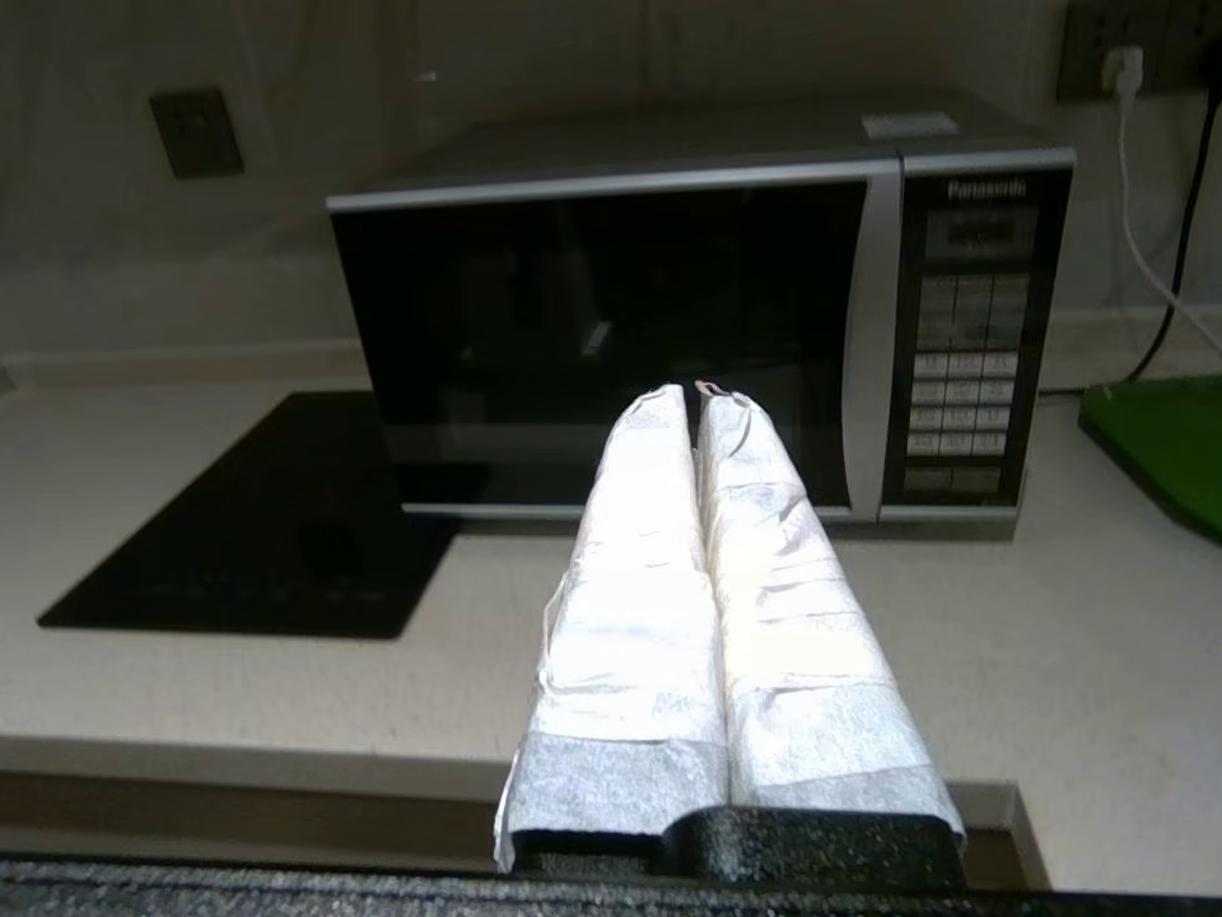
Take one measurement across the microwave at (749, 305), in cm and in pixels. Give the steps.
Physical size: about 47.9 cm
Edge pixels: (348, 291), (1046, 317)
Size in the image = sqrt((1046 - 348)^2 + (317 - 291)^2) = 698 px
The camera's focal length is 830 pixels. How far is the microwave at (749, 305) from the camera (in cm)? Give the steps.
Distance from the camera = focal length * physical size / size in the image = 830 * 47.9 / 698 = 57.0 cm
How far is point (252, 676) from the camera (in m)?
0.573
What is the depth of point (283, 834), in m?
0.601
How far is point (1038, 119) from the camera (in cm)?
80.2
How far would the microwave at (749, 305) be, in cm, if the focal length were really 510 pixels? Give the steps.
Distance from the camera = focal length * physical size / size in the image = 510 * 47.9 / 698 = 35.0 cm
